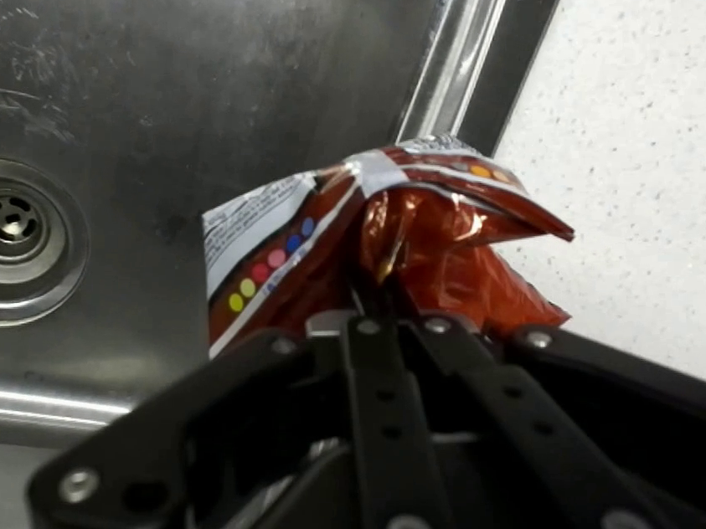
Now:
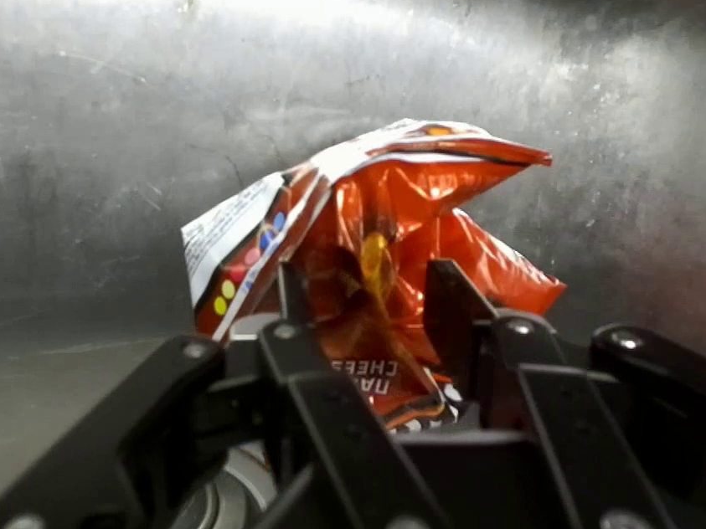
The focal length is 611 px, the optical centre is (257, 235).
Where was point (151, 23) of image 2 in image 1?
out of view
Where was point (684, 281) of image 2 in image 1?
[332, 105]
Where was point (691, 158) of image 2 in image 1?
[347, 26]
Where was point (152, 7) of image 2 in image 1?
out of view
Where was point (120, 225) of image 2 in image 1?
out of view
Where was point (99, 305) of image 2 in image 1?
out of view
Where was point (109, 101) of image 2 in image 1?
out of view
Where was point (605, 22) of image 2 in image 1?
out of view
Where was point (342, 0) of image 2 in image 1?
out of view
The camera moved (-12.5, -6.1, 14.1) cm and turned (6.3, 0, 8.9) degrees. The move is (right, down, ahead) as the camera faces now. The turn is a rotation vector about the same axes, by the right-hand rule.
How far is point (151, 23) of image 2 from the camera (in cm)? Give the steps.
Same point in image 1: out of view, so can't triangulate
Depth ≈ 20.2 cm
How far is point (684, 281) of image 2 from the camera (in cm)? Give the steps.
Same point in image 1: (332, 105)
Lens distortion: small
Without the rotation = (332, 105) rotated by (-6.3, 0, -8.9) degrees = (315, 164)
Disparity in x = 315 - 684 = -369 px
Pixels from centre = 315 - 257 = 58 px
Depth = (focal length · move right - pixels from centre · move ahead) / disparity = (611 · (-12.5) - 58 · 14.1) / (-369) = (-7637.5 - 817.8) / (-369) = -8455.3 / (-369) = 22.9 cm
